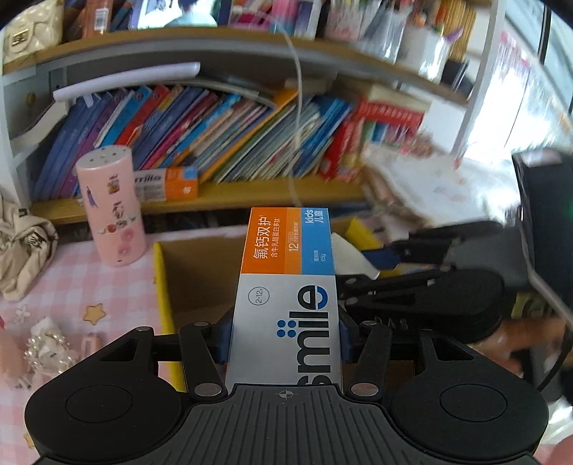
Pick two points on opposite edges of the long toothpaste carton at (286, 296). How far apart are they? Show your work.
Physical size ≈ 5.0 cm
Endpoints: (235, 298), (337, 295)
Size in pixels = √((337 - 235)² + (298 - 295)²) = 102 px
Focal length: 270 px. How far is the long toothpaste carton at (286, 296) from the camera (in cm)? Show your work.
Distance from the camera = focal length × physical size / size in pixels = 270 × 5.0 / 102 = 13.2 cm
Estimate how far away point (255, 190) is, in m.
0.499
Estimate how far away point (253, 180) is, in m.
0.524
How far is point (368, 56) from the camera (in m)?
0.338
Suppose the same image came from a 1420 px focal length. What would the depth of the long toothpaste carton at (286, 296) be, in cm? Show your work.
Distance from the camera = focal length × physical size / size in pixels = 1420 × 5.0 / 102 = 69.6 cm
